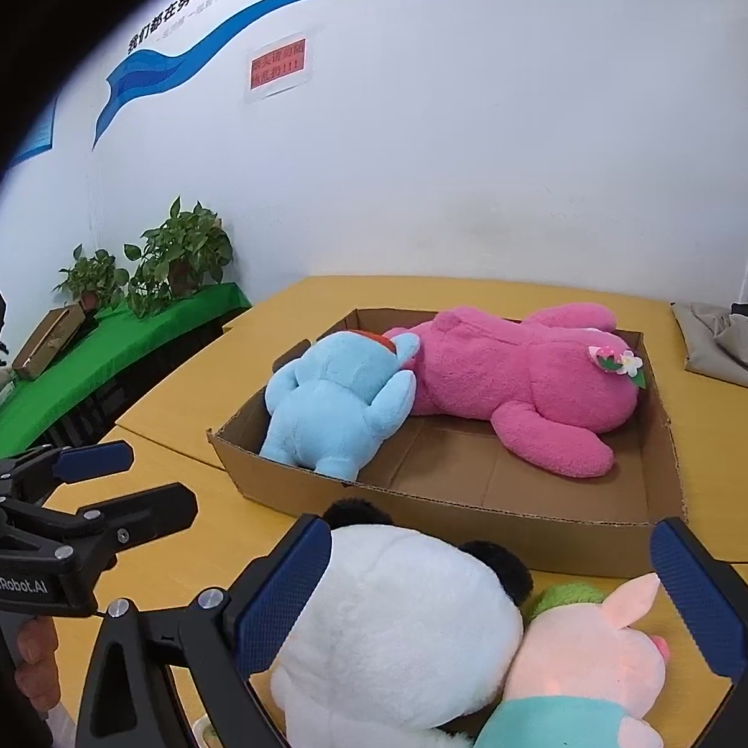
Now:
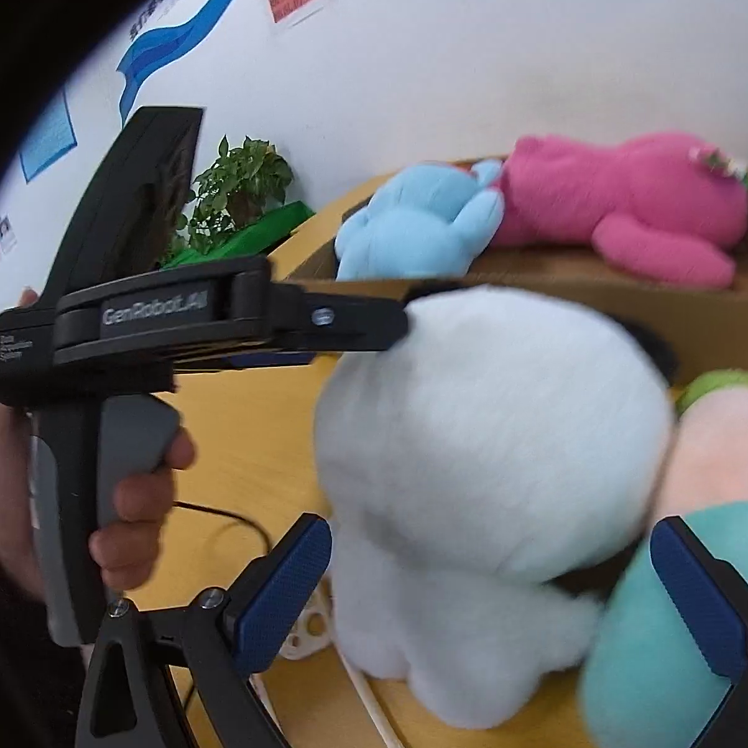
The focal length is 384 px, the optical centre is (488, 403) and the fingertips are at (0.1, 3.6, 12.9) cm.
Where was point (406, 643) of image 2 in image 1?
out of view
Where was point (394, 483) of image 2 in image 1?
[336, 679]
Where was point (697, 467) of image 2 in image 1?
[534, 668]
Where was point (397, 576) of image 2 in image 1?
[338, 721]
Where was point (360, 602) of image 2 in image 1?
[311, 730]
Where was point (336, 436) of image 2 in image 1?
[293, 636]
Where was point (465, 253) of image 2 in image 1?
[378, 438]
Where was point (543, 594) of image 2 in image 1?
[433, 735]
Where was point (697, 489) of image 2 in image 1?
[533, 684]
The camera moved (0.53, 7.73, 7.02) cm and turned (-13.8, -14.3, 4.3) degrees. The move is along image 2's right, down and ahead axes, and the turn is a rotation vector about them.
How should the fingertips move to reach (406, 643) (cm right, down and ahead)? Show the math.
Match in image 1: out of view, so can't triangulate
Estimated depth ≈ 13.7 cm
Right of the camera ≈ -3.5 cm
Down from the camera ≈ 10.1 cm
Offset = (right, down, depth) - fingertips = (-3.5, 10.1, 13.7) - (0.1, 3.6, 12.9) = (-3.6, 6.5, 0.8) cm
Would closing now pinch that exact spot? no
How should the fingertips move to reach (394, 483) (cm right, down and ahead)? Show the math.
Match in image 1: (336, 679)
Lens distortion: too large to triangulate
Estimated depth ≈ 13.1 cm
Right of the camera = (x - centre x) × depth / focal length = (394 - 488) × 13.1 / 384 = -3.2 cm
Down from the camera = (y - centre y) × depth / focal length = (483 - 403) × 13.1 / 384 = 2.7 cm
Offset = (right, down, depth) - fingertips = (-3.2, 2.7, 13.1) - (0.1, 3.6, 12.9) = (-3.3, -0.9, 0.2) cm
Would closing now pinch that exact spot? maybe
